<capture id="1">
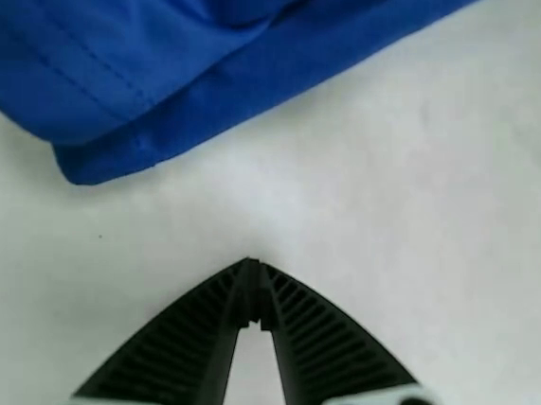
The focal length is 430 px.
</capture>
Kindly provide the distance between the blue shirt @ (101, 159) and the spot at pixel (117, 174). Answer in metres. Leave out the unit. 0.005
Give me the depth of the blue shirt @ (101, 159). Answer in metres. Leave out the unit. 0.115
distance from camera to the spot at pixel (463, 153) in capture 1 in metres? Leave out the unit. 0.108
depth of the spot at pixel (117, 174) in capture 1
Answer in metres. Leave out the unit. 0.117
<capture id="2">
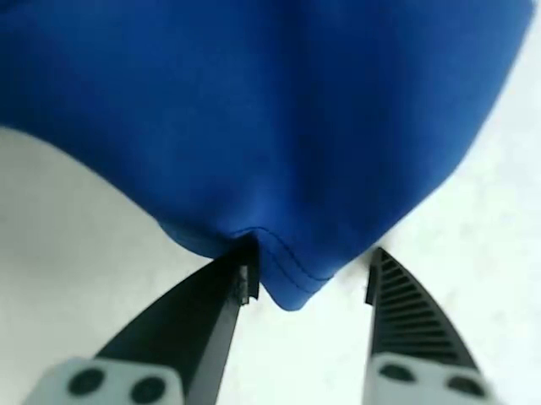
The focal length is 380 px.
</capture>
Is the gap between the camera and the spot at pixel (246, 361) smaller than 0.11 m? No.
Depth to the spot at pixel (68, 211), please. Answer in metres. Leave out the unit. 0.114
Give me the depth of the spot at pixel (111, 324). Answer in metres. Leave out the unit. 0.134
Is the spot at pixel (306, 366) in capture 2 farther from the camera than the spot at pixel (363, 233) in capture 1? Yes.
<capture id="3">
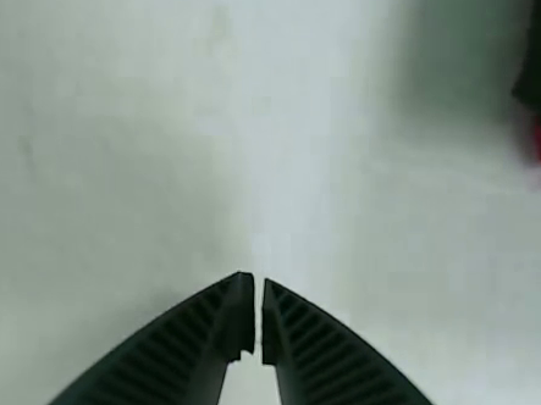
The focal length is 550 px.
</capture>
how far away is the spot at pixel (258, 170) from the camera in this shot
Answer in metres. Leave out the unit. 0.141
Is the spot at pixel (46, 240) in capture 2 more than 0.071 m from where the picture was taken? Yes.
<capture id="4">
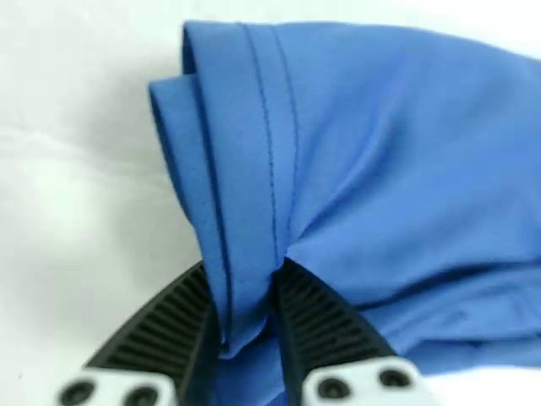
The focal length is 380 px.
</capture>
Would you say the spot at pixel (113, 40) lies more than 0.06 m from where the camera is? Yes.
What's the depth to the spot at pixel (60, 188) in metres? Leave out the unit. 0.157
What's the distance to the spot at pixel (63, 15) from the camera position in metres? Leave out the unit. 0.133
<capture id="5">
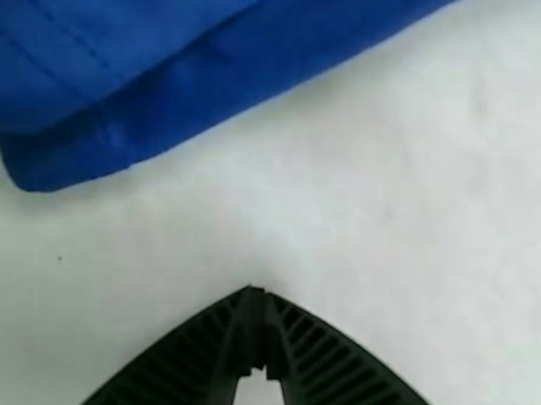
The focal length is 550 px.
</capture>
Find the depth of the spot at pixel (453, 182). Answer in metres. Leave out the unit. 0.116
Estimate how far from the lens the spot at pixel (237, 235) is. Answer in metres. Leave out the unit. 0.124
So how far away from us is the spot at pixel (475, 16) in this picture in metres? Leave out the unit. 0.108
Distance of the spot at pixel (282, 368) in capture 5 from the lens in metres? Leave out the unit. 0.107
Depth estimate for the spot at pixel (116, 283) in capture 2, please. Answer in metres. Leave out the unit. 0.127
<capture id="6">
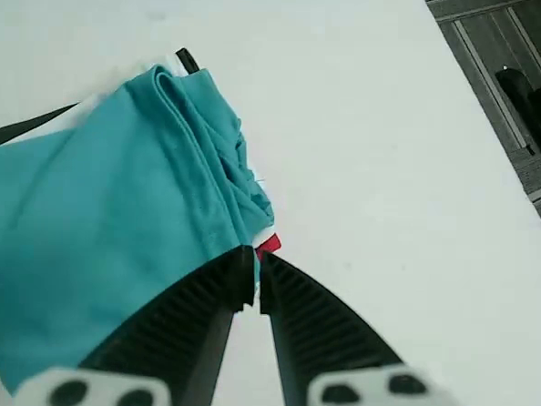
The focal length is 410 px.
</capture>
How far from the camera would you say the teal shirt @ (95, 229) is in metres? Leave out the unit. 0.228
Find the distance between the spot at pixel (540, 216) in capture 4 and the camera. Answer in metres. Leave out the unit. 0.151
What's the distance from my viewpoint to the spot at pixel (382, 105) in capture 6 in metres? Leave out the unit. 0.344
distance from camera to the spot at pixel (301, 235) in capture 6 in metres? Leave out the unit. 0.310
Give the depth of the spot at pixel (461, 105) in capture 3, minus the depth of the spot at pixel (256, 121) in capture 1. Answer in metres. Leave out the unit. 0.033
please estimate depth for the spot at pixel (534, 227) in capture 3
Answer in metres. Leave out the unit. 0.147
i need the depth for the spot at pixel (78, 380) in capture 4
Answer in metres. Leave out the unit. 0.073
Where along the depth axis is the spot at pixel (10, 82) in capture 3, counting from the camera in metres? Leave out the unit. 0.136
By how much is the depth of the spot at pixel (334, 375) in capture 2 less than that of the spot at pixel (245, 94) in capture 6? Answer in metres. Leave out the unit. 0.175
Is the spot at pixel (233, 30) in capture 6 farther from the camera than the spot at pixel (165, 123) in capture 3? Yes.
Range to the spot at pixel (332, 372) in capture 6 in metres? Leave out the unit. 0.081
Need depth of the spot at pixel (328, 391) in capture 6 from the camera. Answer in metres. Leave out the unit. 0.074
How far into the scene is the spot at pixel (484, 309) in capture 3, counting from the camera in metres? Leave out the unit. 0.147
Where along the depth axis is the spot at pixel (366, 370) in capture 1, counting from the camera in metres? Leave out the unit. 0.086
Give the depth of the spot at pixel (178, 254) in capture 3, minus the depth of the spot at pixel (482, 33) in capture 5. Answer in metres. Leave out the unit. 0.032
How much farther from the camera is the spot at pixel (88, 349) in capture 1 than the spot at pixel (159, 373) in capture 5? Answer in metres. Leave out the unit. 0.037
